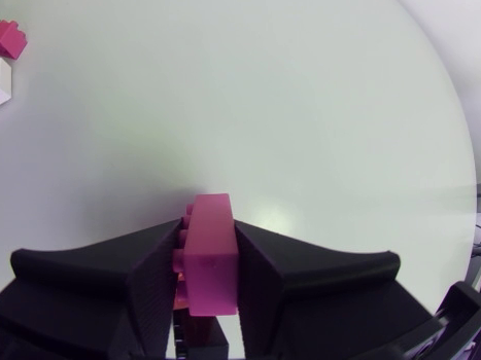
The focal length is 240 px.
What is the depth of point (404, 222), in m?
0.184
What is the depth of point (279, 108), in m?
0.169
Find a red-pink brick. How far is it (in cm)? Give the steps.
Position in the image: (210, 246)
Edges: (182, 255), (237, 255)
Apparent size = 237 − 182 = 55 px
Real size ≈ 2.2 cm
Depth = focal length × real size ÷ apparent size = 240 × 2.2 ÷ 55 = 9.6 cm
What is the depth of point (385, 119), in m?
0.194
